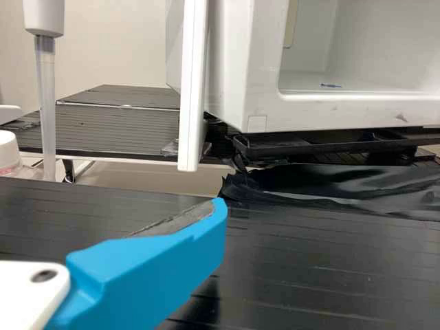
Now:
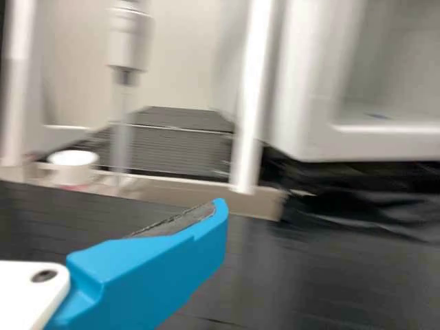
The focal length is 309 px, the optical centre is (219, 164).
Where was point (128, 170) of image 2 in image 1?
[59, 152]
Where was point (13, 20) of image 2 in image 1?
out of view
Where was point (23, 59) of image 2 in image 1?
out of view
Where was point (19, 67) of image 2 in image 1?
out of view
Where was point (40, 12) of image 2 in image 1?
out of view
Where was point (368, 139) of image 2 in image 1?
[317, 108]
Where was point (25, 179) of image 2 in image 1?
out of view
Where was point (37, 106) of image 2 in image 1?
out of view
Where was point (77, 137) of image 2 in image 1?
[4, 117]
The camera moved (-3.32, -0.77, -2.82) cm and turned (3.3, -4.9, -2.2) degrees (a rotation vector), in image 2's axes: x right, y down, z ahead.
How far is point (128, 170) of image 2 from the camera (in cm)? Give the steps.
Same point in image 1: (59, 152)
Lens distortion: small
Corrected for the turn = (59, 152) rotated by (-3.3, 4.9, 2.2) degrees = (92, 165)
Disparity in x = 92 - 128 = -36 px
Pixels from centre = 92 - 219 = -127 px
Depth = (focal length · move right - pixels from centre · move ahead) / disparity = (309 · (-3.32) - (-127) · (-2.82)) / (-36) = (-1025.88 - 358.14) / (-36) = -1384.02 / (-36) = 38.4 cm
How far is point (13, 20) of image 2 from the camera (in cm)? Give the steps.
Same point in image 1: out of view, so can't triangulate
Depth ≈ 33.6 cm
